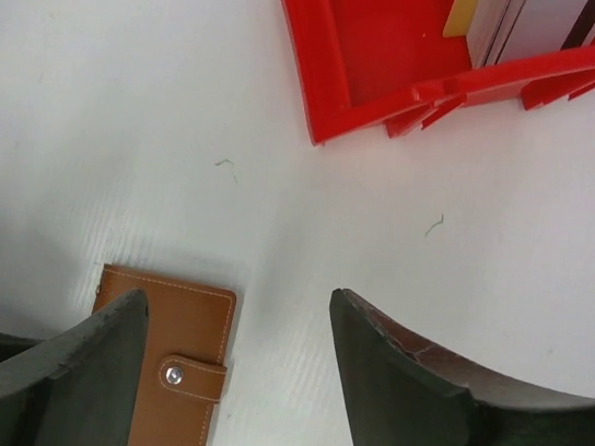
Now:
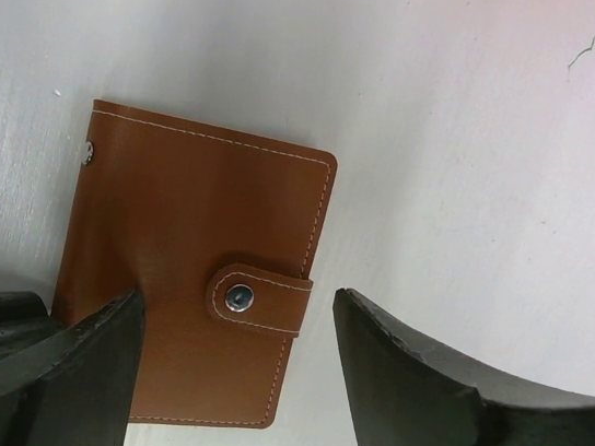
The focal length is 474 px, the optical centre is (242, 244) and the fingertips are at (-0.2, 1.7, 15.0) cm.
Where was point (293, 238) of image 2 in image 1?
[210, 342]
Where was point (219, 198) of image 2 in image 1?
[164, 316]
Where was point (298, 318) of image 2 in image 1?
[217, 391]
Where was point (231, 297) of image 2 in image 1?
[169, 375]
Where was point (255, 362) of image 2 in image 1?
[188, 420]
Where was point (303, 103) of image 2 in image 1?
[220, 264]
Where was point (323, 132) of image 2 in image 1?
[233, 280]
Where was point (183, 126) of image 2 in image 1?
[153, 278]
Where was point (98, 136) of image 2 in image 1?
[105, 283]
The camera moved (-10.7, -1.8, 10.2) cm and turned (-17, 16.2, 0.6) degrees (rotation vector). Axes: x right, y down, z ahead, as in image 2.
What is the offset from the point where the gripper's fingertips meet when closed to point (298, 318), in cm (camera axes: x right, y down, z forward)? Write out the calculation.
Same point in image 1: (217, 391)
Lens distortion: small
Without the rotation = (217, 391) rotated by (17, -16.2, -0.6) degrees = (81, 250)
Shift in x = 81 − 298 = -217 px
Pixels from centre = 81 − 242 = -161 px
Depth = (focal length × move right − pixels from centre × move ahead) / shift = (474 × (-10.7) − (-161) × 10.2) / (-217) = (-5071.8 − (-1642.2)) / (-217) = -3429.6 / (-217) = 15.8 cm
Right of the camera = (x − centre x) × depth / focal length = (298 − 242) × 15.8 / 474 = 1.9 cm
Down from the camera = (y − centre y) × depth / focal length = (318 − 244) × 15.8 / 474 = 2.5 cm
From the fingertips = (right, down, depth) − fingertips = (1.9, 2.5, 15.8) − (-0.2, 1.7, 15.0) = (2.1, 0.8, 0.8) cm
Between the fingers? maybe
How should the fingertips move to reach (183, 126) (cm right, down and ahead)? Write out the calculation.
Same point in image 1: (153, 278)
Lens distortion: small
Without the rotation = (153, 278) rotated by (17, -16.2, -0.6) degrees = (-3, 132)
Shift in x = -3 − 183 = -186 px
Pixels from centre = -3 − 242 = -245 px
Depth = (focal length × move right − pixels from centre × move ahead) / shift = (474 × (-10.7) − (-245) × 10.2) / (-186) = (-5071.8 − (-2499)) / (-186) = -2572.8 / (-186) = 13.8 cm
Right of the camera = (x − centre x) × depth / focal length = (183 − 242) × 13.8 / 474 = -1.7 cm
Down from the camera = (y − centre y) × depth / focal length = (126 − 244) × 13.8 / 474 = -3.4 cm
From the fingertips = (right, down, depth) − fingertips = (-1.7, -3.4, 13.8) − (-0.2, 1.7, 15.0) = (-1.5, -5.1, -1.2) cm
Between the fingers? no
